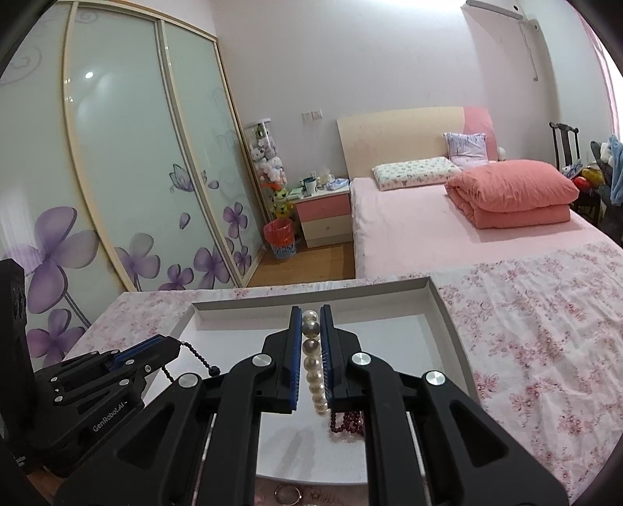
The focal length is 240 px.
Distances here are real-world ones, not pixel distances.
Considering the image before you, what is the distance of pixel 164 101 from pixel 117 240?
0.933 metres

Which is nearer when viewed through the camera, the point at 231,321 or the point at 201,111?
the point at 231,321

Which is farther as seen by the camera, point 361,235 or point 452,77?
point 452,77

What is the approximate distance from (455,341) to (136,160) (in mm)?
1369

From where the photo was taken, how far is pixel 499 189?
30.87 inches

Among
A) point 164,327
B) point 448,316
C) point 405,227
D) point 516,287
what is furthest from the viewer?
point 405,227

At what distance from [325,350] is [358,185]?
185.9 centimetres

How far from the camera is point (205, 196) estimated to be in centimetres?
143.8

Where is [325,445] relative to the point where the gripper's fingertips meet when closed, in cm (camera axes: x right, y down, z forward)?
(1.0, 11.8, 1.7)

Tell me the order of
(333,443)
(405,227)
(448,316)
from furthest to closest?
(405,227) > (448,316) > (333,443)

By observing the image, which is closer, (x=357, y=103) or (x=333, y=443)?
(x=333, y=443)

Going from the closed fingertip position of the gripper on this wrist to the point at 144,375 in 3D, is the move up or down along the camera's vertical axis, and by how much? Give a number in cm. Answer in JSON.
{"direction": "down", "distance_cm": 4.3}

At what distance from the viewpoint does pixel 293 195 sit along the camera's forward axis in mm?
1902

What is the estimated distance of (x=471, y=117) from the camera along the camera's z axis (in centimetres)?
153.0

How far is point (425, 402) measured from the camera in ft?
0.191

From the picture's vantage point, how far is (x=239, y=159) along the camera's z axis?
6.432 ft

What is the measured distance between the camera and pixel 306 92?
1761 mm

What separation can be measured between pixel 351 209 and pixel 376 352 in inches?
67.50

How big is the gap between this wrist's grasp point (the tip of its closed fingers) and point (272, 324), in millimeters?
178

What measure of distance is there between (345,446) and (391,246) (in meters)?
0.914

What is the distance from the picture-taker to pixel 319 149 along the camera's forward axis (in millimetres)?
2000

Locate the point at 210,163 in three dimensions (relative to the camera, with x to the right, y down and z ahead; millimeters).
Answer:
(-725, -639, 1538)

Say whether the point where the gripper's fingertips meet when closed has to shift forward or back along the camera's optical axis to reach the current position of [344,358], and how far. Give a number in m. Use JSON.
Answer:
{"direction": "back", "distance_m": 0.047}

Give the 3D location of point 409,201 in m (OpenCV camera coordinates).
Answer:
(0.596, -0.311, 1.342)

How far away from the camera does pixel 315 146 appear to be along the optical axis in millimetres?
1990

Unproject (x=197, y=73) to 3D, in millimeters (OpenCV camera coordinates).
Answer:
(-890, -1403, 1329)

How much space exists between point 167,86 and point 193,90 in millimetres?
298
